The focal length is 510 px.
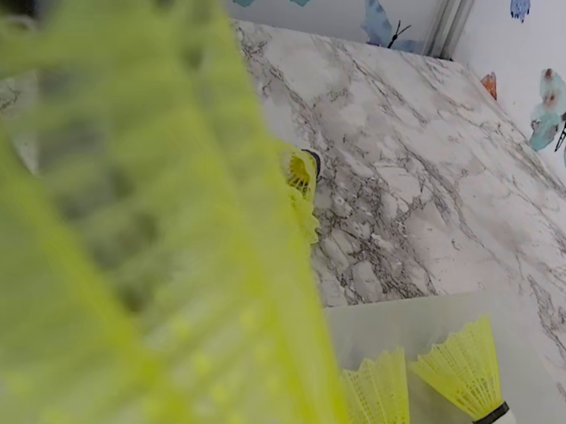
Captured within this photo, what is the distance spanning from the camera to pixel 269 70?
579 mm

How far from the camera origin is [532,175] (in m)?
0.571

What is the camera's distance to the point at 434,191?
1.633 ft

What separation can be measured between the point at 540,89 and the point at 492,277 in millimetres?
317

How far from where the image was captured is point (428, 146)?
55.3 centimetres

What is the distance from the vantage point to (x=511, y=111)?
2.181 ft

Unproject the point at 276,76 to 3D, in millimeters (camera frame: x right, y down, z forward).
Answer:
(1, -128, 572)

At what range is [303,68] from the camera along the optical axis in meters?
0.603

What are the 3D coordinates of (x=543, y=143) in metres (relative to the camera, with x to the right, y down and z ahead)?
(0.333, -0.088, 0.612)

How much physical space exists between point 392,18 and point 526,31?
0.197 metres

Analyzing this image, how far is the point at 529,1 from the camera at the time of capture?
0.639 meters

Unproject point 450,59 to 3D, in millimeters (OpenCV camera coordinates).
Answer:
(260, -221, 783)

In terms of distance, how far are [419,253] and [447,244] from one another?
1.37 inches

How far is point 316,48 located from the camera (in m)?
0.645

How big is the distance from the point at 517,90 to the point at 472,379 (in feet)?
1.600

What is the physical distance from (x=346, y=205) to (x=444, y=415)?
198 mm

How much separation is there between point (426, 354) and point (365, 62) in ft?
1.443

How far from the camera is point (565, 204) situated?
0.543m
